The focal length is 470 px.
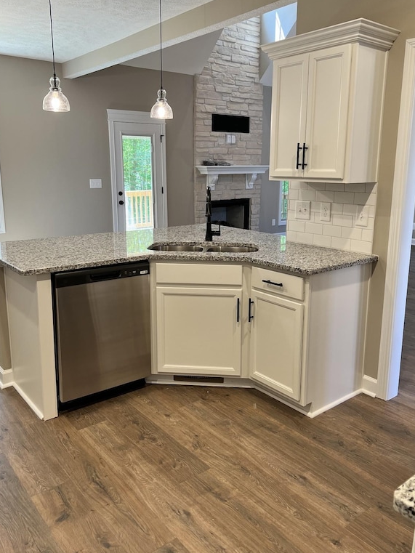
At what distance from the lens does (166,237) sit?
3426mm

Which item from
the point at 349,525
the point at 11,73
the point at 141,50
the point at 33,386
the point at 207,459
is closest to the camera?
the point at 349,525

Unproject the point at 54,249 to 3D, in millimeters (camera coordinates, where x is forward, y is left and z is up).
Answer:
(2981, 967, 170)

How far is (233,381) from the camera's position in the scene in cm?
308

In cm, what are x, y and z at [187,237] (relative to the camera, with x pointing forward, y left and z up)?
(338, 15, 28)

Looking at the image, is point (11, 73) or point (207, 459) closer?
point (207, 459)

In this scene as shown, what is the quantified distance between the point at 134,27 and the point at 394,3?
257cm

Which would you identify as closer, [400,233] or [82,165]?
[400,233]

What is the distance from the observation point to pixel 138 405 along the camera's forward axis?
285 centimetres

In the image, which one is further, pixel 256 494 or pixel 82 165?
pixel 82 165

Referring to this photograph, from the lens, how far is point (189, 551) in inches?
69.6

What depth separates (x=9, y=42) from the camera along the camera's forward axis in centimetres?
474

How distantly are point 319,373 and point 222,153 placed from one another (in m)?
5.04

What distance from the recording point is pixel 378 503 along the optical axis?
2.01 meters

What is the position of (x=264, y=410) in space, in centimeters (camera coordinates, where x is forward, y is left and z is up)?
(277, -34, -78)

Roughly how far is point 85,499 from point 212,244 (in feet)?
5.70

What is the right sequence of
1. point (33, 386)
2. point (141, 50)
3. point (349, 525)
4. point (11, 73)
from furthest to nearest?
point (11, 73) > point (141, 50) > point (33, 386) > point (349, 525)

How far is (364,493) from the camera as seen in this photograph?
2074 mm

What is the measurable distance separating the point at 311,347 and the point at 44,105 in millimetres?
2229

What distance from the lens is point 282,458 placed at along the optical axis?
232 centimetres

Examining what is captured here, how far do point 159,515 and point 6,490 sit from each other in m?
0.71

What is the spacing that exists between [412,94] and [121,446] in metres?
2.43

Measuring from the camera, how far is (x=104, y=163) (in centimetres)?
617
